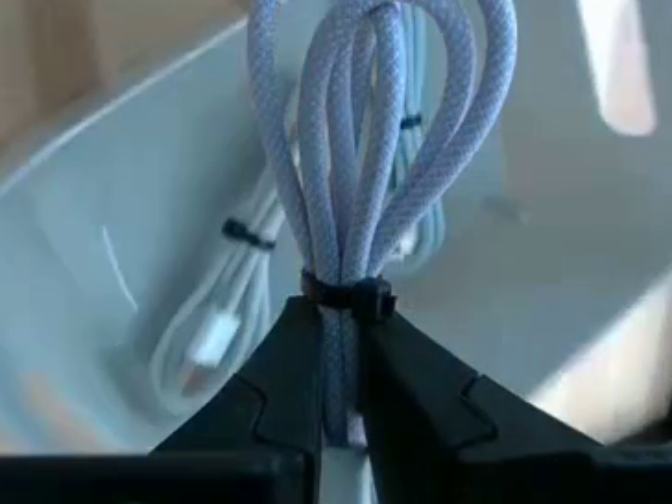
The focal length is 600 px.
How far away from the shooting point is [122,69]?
0.176 m

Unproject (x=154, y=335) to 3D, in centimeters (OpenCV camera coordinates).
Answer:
(-6.4, 2.9, 20.7)

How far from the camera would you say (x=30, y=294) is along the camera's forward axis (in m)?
0.183

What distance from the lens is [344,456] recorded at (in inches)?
3.73

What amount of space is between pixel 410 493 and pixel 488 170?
19.0 cm

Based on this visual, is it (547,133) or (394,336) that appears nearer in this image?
(394,336)

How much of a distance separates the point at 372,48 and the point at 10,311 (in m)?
0.147

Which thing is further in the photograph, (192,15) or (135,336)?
(135,336)

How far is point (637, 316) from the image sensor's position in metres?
0.347

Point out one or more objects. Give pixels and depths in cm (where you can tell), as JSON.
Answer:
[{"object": "pale grey bin", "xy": [37, 252], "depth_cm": 18.0}, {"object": "black tie", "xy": [346, 292]}, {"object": "white braided USB cable", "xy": [379, 67]}]

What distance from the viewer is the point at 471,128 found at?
100mm

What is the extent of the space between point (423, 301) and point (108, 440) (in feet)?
0.416

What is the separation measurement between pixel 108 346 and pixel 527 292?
0.148 metres

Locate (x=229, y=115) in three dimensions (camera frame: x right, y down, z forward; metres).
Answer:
(-0.035, -0.045, 0.196)

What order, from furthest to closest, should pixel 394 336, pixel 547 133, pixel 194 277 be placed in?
pixel 547 133 → pixel 194 277 → pixel 394 336

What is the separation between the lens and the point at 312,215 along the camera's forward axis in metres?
0.106

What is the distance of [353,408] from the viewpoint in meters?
0.095

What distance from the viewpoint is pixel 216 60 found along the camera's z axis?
7.40 inches
